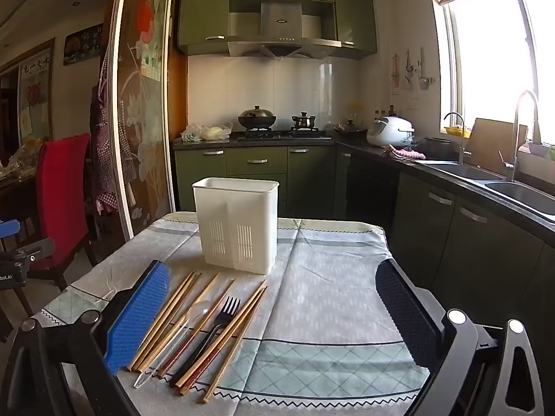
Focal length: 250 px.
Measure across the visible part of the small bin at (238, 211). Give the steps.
Actual size ≈ 16.5 cm
Edge pixels: (233, 268), (235, 179)
Apparent size = √((235 - 233)² + (268 - 179)²) = 89 px
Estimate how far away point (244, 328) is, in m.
0.309
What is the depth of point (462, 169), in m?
1.018
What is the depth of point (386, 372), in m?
0.221
